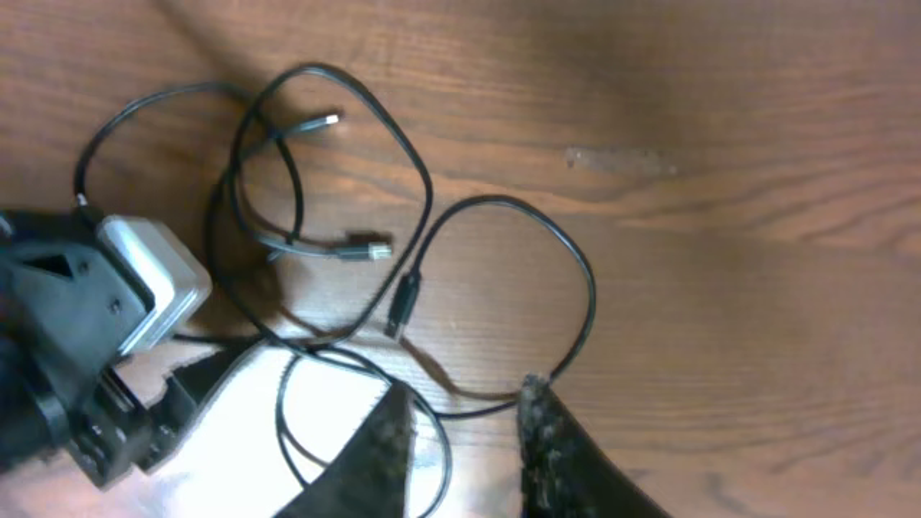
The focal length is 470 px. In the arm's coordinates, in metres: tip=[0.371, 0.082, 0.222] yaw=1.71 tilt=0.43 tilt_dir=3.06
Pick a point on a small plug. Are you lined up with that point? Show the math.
Small plug: pixel (410, 282)
Spot straight below the gripper: (424, 305)
Gap right in the image ≈ -0.009 m
Gap up in the image ≈ 0.016 m
Image right, in the arm's axes = (cos(yaw), sin(yaw)) = (cos(1.71), sin(1.71)) = (-0.139, 0.990)
Image up, in the arm's axes = (-sin(yaw), cos(yaw)) = (-0.990, -0.139)
Move = gap right * image right + gap up * image up = -0.009 * (-0.139, 0.990) + 0.016 * (-0.990, -0.139) = (-0.015, -0.011) m
New position = tip + move = (0.371, 0.082) + (-0.015, -0.011) = (0.356, 0.071) m
Length of the move = sqrt((-0.015)^2 + (-0.011)^2) = 0.019 m
Lined up (within 0.02 m)? 0.019 < 0.02, so yes
